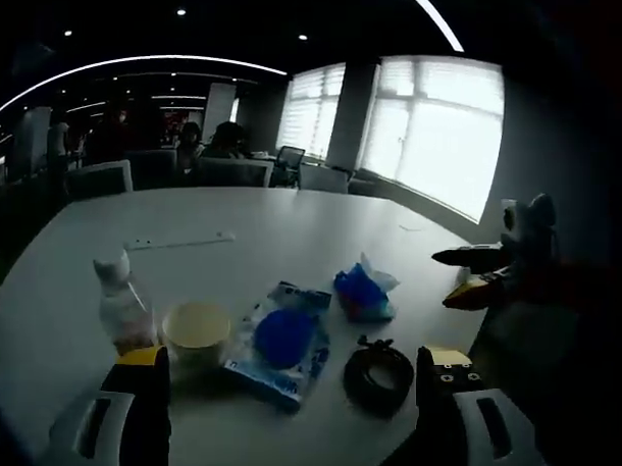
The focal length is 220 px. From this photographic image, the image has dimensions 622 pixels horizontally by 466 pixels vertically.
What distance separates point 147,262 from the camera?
1.262ft

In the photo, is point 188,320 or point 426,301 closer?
point 188,320

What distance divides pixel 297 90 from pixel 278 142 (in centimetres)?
129.5

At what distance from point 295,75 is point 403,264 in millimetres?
5037

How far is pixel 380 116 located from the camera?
2553mm

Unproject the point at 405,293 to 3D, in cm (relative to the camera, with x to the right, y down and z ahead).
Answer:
(23.2, 14.3, 47.7)

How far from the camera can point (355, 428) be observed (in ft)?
0.589

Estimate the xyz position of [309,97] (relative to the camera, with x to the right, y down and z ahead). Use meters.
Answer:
(-0.007, -2.713, 3.698)

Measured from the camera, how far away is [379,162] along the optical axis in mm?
2689

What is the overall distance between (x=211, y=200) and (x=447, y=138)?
236.4 centimetres

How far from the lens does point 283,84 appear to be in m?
4.058

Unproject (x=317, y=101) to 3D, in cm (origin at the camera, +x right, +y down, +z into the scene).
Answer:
(14.3, -247.7, 351.7)

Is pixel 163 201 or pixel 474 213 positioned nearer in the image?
pixel 163 201

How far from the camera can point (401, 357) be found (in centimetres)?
29.2

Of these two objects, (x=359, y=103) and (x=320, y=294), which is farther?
(x=359, y=103)

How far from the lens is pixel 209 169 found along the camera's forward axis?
1150 mm

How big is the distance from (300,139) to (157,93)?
4038 mm

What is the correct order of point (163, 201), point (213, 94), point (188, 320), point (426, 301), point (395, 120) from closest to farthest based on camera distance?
point (188, 320), point (426, 301), point (163, 201), point (395, 120), point (213, 94)

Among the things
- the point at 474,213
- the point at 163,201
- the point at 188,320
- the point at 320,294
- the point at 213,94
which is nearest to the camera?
the point at 188,320

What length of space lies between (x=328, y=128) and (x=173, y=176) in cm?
283.1

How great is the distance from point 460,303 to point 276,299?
0.297 m

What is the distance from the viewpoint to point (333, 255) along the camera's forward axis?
58.2 cm

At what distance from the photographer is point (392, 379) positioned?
0.836ft
